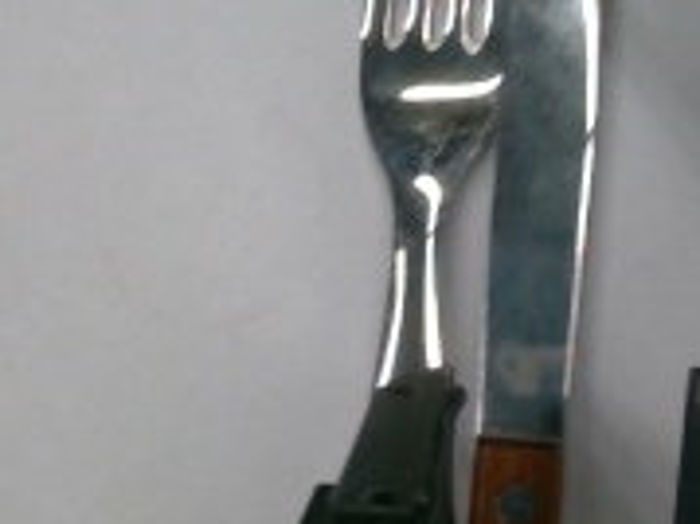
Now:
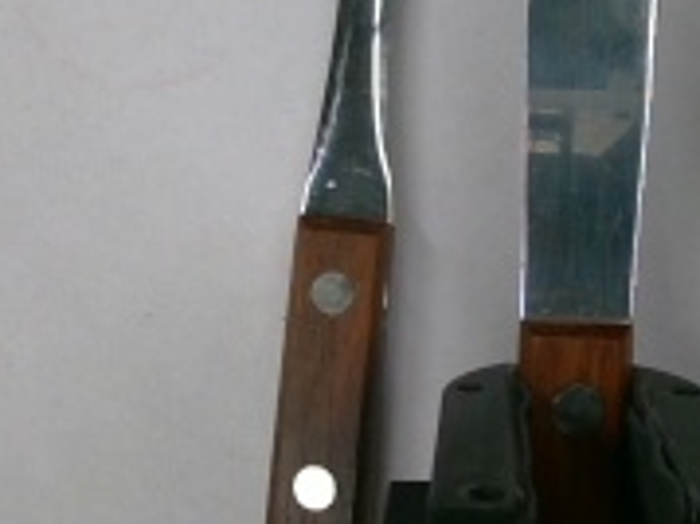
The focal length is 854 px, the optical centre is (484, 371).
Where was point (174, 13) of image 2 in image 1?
[244, 262]
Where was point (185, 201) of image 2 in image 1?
[252, 428]
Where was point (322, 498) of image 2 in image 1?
out of view
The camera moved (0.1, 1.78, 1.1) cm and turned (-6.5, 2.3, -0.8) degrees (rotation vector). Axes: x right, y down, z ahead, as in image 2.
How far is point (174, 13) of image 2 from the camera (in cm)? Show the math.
Same point in image 1: (244, 262)
Lens distortion: small
With the camera's turn undone = (244, 262) rotated by (6.5, -2.3, 0.8) degrees = (203, 156)
Parallax in y = 156 − 13 = 143 px
Pixels from centre = 156 − 371 = -215 px
Depth = (focal length × move down − pixels from centre × move ahead) / parallax = (854 × 1.78 − (-215) × 1.1) / 143 = (1520.12 − (-236.5)) / 143 = 1756.62 / 143 = 12.3 cm
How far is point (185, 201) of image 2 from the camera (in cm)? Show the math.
Same point in image 1: (252, 428)
Lens distortion: small
With the camera's turn undone = (252, 428) rotated by (6.5, -2.3, 0.8) degrees = (215, 328)
Parallax in y = 328 − 201 = 127 px
Pixels from centre = 328 − 371 = -43 px
Depth = (focal length × move down − pixels from centre × move ahead) / parallax = (854 × 1.78 − (-43) × 1.1) / 127 = (1520.12 − (-47.3)) / 127 = 1567.42 / 127 = 12.3 cm
